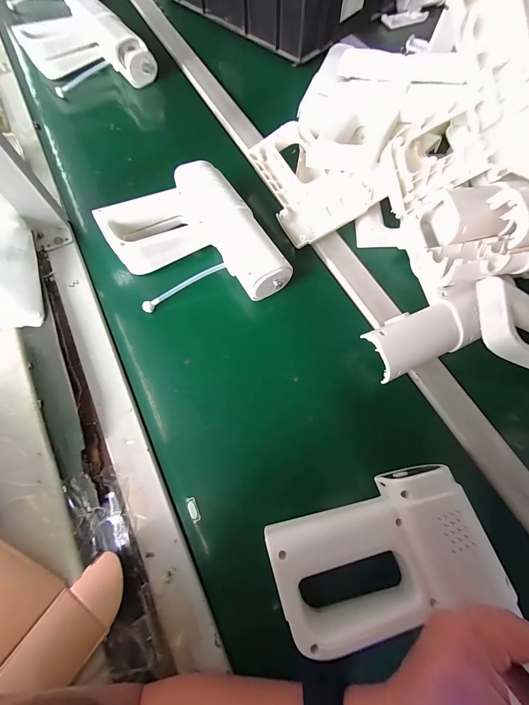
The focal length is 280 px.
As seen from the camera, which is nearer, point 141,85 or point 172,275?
point 172,275

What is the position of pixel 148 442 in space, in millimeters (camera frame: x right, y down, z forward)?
(-127, 98, 300)

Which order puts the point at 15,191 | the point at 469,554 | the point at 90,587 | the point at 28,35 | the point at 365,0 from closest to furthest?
the point at 469,554
the point at 90,587
the point at 15,191
the point at 28,35
the point at 365,0

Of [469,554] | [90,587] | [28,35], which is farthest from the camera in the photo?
[28,35]

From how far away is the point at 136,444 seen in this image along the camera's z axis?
0.30 meters

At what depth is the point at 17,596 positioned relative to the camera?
0.783 feet

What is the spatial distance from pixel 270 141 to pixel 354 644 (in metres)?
0.58

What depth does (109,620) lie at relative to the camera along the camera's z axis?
236mm

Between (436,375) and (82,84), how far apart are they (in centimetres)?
80.8

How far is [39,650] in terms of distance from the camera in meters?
0.23

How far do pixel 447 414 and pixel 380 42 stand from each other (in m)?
0.87

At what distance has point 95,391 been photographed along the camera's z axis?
31.8 centimetres

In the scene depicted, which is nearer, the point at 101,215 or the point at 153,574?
the point at 153,574

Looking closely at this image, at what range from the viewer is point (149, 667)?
235 millimetres

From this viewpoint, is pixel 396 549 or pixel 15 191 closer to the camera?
pixel 396 549

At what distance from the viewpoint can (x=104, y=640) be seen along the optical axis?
0.781 ft

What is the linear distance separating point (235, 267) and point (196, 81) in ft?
1.53

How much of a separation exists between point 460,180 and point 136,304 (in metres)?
0.44

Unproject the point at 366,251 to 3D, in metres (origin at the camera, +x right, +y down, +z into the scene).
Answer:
(0.166, -0.164, 0.447)

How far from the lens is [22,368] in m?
0.32

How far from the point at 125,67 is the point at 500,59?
58.9 centimetres

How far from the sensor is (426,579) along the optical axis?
224 millimetres

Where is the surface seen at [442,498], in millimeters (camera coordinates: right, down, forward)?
(150, 123, 232)
